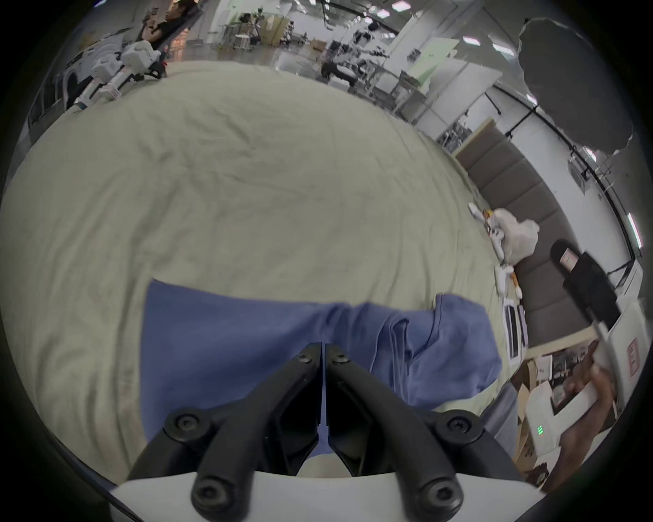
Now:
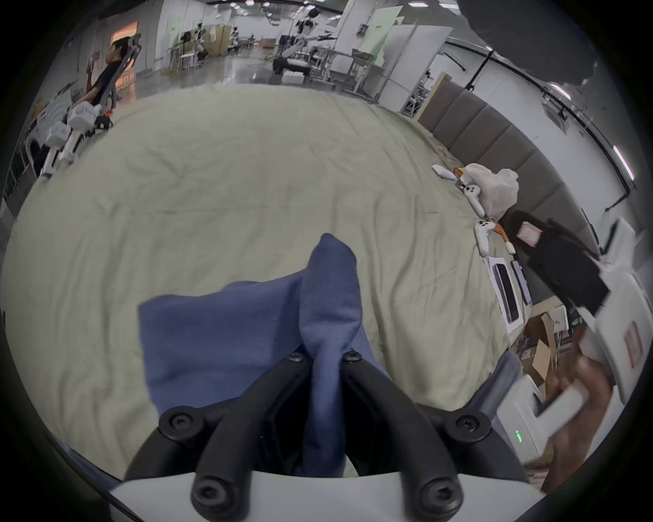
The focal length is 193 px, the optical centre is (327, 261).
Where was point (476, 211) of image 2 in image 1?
[497, 254]
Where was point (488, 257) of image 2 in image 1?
[503, 297]
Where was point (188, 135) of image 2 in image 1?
[257, 108]
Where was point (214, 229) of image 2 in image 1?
[292, 213]
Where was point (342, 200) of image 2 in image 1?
[405, 218]
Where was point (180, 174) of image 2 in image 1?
[251, 144]
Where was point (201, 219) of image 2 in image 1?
[278, 198]
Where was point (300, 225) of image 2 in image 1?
[374, 232]
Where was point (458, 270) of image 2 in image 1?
[482, 304]
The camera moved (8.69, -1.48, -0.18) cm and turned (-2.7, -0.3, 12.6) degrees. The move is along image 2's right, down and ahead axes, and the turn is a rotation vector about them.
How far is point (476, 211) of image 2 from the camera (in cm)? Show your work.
Match in image 1: (497, 254)
Lens distortion: too large to triangulate
Estimated depth ≈ 50.0 cm
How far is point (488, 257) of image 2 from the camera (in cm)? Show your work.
Match in image 1: (503, 297)
Lens distortion: too large to triangulate
Estimated depth ≈ 38.8 cm
